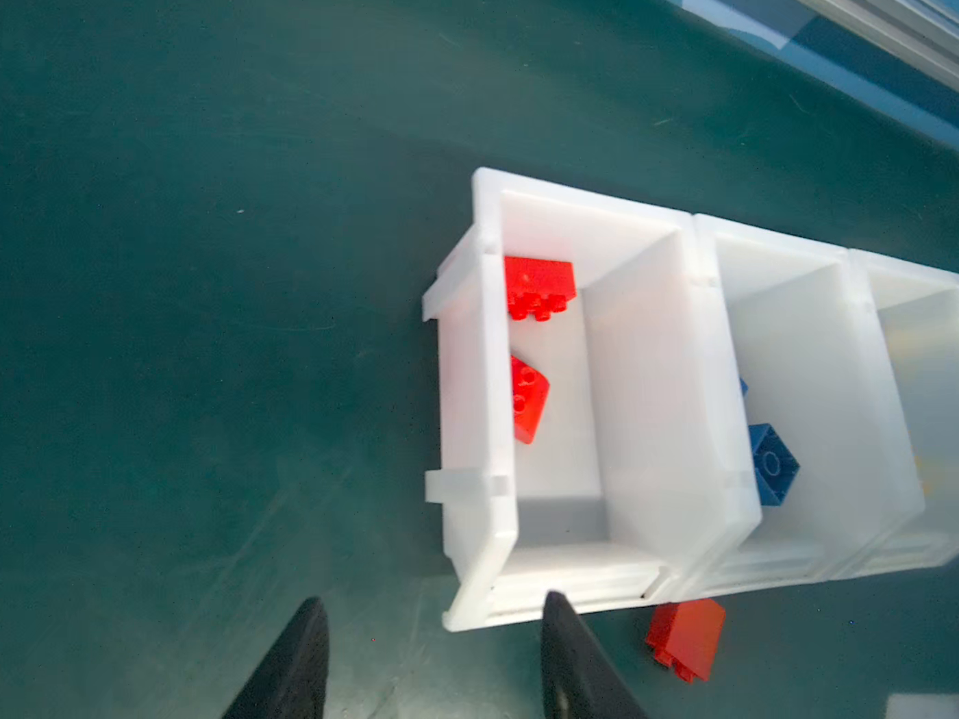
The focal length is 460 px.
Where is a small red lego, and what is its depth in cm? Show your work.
Location: (685, 626)
Opposite edges: (650, 627), (717, 646)
Apparent size = √((717 − 650)² + (646 − 627)²) = 70 px
Physical size ≈ 3.8 cm
Depth = focal length × physical size / apparent size = 460 × 3.8 / 70 = 25.0 cm
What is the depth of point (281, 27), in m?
0.266
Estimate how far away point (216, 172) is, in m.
0.235
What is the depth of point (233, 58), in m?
0.252
